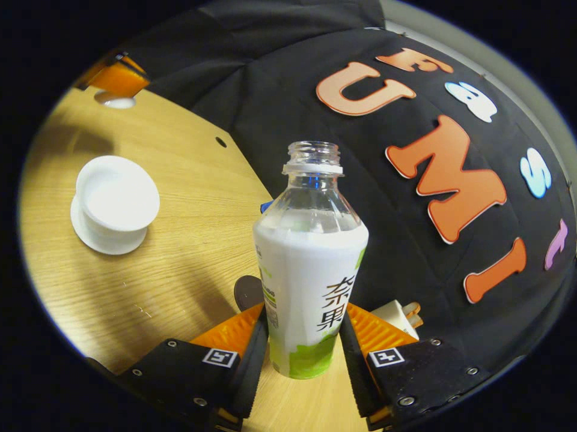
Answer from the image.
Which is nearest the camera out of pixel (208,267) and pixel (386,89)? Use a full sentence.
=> In the depth comparison of pixel (208,267) and pixel (386,89), the closer one is pixel (208,267).
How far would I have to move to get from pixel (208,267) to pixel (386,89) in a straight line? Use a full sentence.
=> Pixel (386,89) lies at a distance from pixel (208,267) of about 31.6 inches.
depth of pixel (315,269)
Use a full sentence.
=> Pixel (315,269) appears at a camera distance of 2.9 inches.
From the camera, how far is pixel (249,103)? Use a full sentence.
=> The camera sees pixel (249,103) at a depth of 27.6 inches.
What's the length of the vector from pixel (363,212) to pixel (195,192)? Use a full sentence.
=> The segment joining pixel (363,212) and pixel (195,192) has a length of 17.3 inches.
